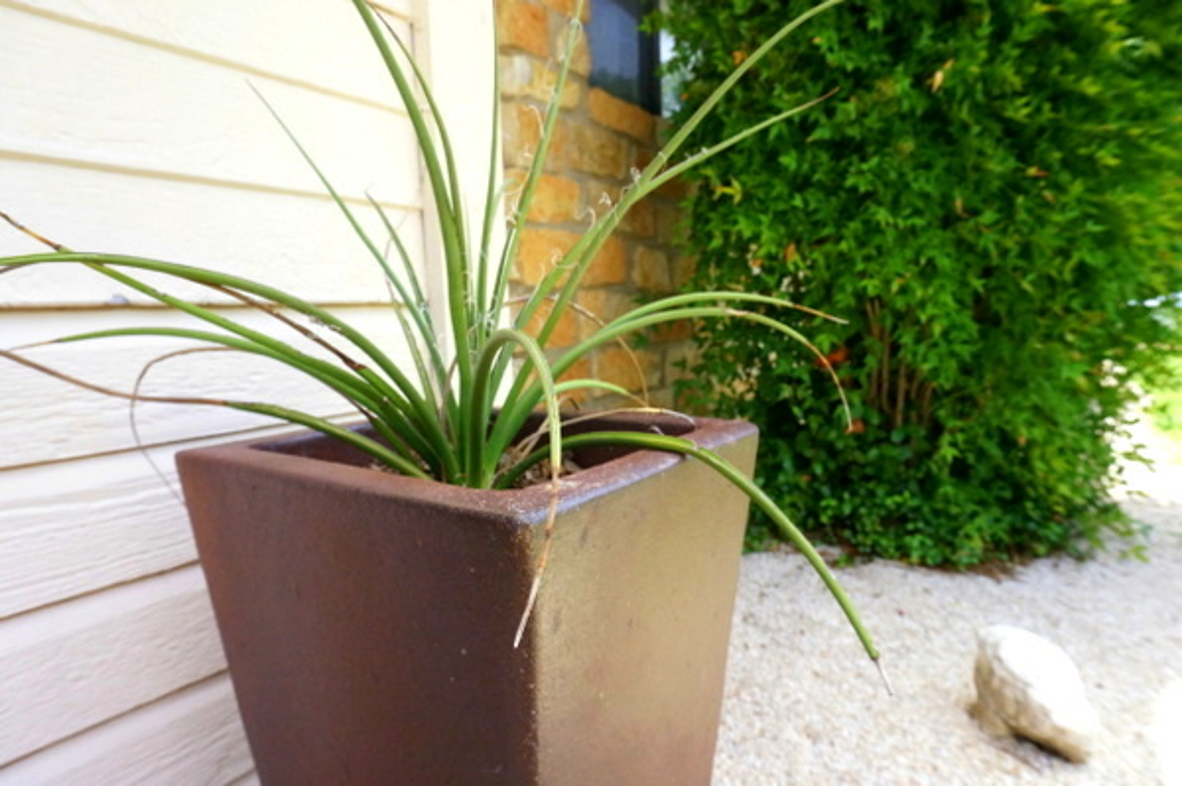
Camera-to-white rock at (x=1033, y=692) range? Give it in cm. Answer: 116.9 cm.
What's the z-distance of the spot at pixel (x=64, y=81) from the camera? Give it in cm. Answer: 89.6 cm.
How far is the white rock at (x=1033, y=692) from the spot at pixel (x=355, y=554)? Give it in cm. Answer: 101.6 cm.
